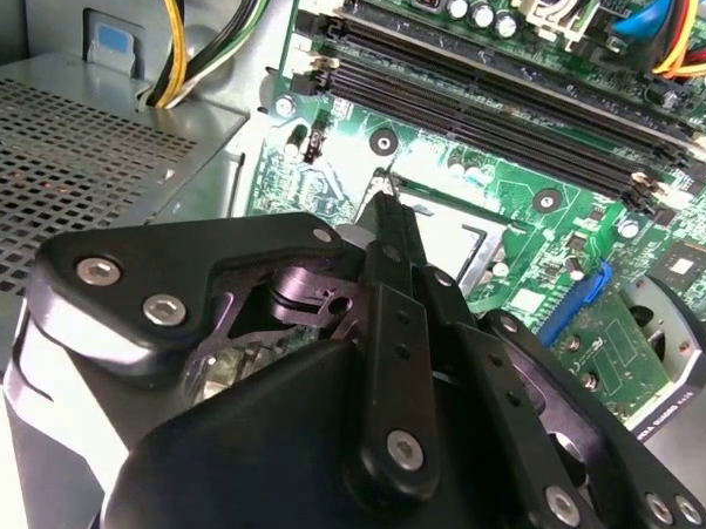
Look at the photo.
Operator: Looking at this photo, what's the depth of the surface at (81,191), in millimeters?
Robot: 126 millimeters
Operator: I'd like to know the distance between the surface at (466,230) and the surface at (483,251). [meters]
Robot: 0.015 meters
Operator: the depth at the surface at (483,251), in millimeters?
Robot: 214 millimeters
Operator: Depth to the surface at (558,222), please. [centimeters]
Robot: 20.5 centimeters
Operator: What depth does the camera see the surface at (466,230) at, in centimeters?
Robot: 20.7 centimeters
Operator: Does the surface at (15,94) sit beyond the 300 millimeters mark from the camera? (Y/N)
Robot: N
